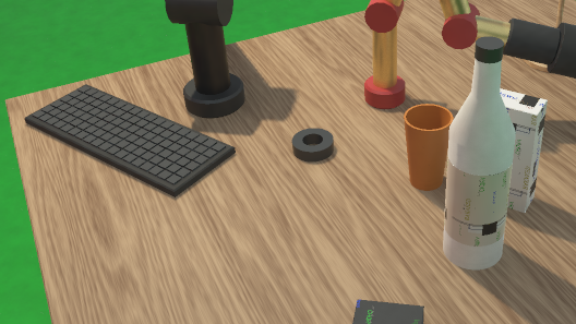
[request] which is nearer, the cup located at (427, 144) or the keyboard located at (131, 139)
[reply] cup
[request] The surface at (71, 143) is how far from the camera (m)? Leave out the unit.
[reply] 1.223
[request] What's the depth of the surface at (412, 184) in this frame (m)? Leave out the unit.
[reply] 1.079
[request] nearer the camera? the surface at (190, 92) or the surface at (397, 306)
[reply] surface at (397, 306)
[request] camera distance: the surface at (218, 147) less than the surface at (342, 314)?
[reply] No
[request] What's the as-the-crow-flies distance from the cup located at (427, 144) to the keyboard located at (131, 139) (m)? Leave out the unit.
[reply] 0.476
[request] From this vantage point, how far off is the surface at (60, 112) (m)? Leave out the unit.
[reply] 1.285
